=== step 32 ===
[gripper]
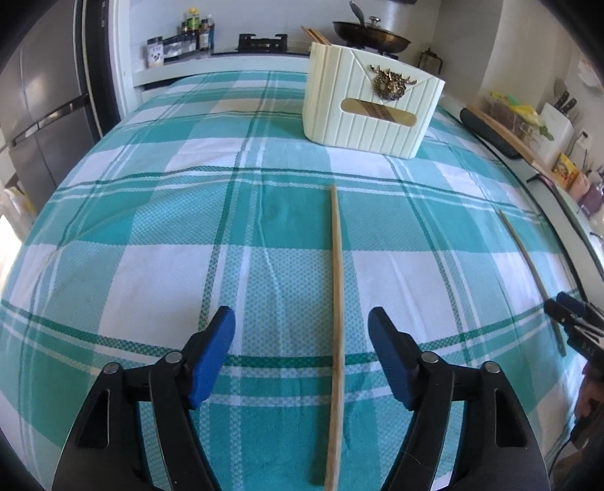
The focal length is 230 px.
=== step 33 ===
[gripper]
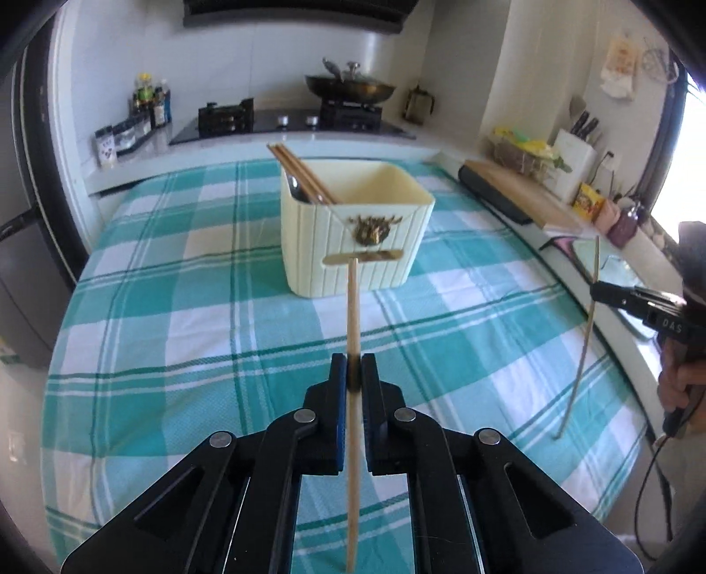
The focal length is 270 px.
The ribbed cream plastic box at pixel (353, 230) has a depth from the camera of 26.5 cm.
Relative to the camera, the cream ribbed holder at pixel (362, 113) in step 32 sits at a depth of 22.9 cm.
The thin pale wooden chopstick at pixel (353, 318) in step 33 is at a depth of 15.0 cm.
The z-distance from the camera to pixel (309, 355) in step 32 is 12.1 cm.
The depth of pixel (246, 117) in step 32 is 29.8 cm.
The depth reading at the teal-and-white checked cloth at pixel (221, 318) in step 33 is 28.3 cm.
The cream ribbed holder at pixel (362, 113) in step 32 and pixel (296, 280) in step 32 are 20.7 cm apart.
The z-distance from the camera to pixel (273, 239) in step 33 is 39.5 cm.
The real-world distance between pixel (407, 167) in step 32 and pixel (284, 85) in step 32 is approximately 36.7 cm.
